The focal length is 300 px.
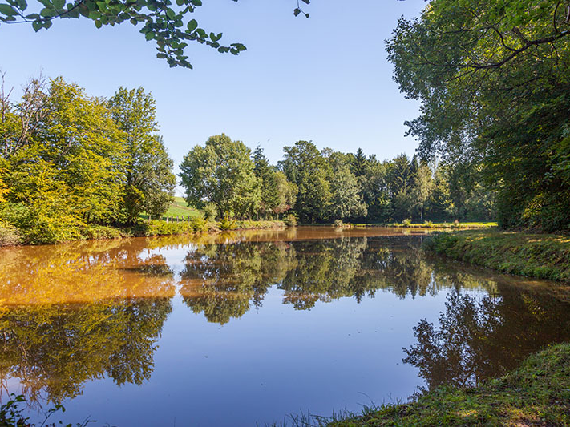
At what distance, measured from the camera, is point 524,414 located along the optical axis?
2276mm

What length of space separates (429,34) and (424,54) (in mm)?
808

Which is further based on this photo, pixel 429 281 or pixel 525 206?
pixel 525 206

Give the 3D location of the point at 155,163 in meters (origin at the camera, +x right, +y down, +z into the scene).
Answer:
(-11.07, -4.30, 25.50)

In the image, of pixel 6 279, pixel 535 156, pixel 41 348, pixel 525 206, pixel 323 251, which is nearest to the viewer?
pixel 41 348

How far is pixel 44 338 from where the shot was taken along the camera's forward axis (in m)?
4.51

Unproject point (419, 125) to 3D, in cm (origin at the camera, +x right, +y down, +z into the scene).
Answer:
(688, -453, 1596)

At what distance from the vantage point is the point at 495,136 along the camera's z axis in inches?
452

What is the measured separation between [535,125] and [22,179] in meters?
23.1

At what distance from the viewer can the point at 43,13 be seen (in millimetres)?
1937

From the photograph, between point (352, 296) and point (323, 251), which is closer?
point (352, 296)

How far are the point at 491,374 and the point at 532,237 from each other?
9992mm

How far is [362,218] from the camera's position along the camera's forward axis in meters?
54.7

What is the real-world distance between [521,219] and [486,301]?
10.0m

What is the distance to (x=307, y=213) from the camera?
2146 inches

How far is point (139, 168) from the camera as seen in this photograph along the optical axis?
2472cm

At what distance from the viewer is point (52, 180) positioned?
682 inches

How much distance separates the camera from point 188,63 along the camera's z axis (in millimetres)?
2713

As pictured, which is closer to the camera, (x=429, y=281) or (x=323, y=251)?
(x=429, y=281)

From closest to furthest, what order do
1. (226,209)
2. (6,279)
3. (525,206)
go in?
(6,279), (525,206), (226,209)

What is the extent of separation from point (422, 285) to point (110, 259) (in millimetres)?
12008

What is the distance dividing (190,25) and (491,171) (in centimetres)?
1375

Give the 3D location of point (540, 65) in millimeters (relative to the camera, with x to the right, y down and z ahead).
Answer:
(5124, -2982, 6350)
